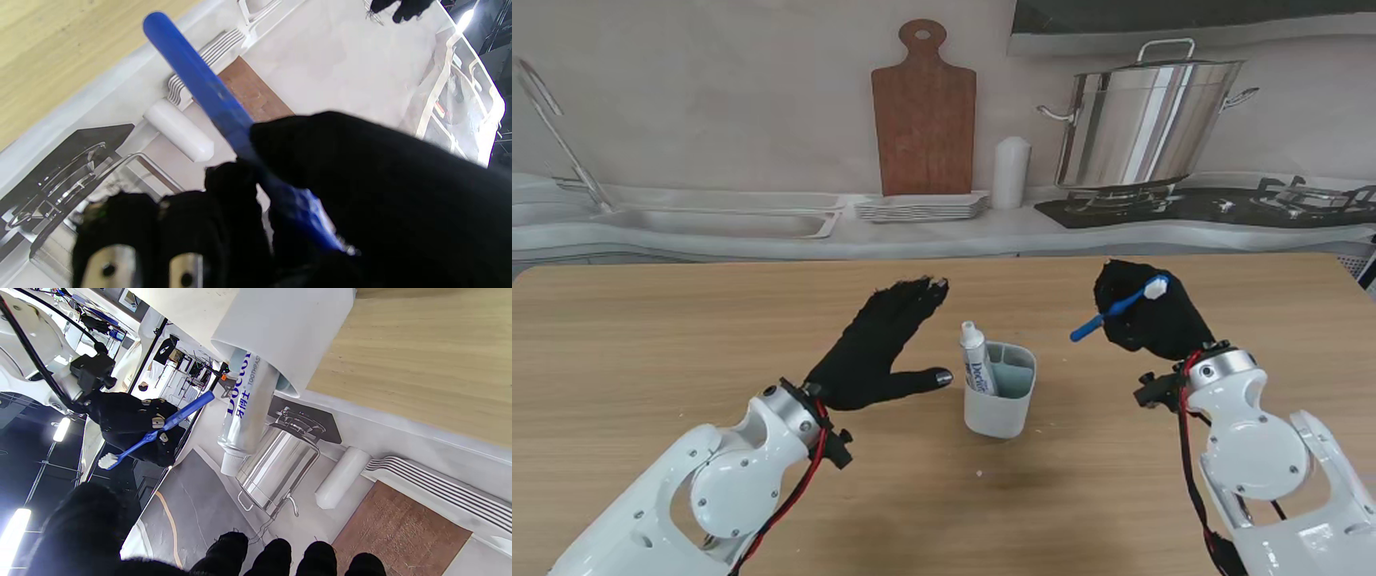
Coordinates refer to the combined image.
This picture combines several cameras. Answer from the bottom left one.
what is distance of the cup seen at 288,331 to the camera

about 17.2 cm

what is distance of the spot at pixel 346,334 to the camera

about 28.1 cm

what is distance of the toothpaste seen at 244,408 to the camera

about 17.3 cm

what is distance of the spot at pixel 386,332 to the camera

about 23.7 cm

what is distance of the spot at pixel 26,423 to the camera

about 360.0 cm

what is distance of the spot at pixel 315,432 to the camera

about 64.3 cm

